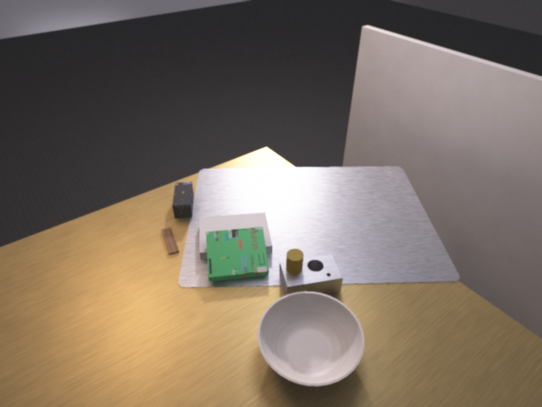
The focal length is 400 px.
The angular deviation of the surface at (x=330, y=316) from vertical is 42 deg.
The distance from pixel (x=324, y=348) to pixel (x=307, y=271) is 120 millimeters.
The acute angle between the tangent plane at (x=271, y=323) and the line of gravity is 37 deg.
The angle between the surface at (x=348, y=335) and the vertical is 41 deg.
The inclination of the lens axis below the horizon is 38 deg.
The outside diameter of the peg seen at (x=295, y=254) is 26 millimeters.
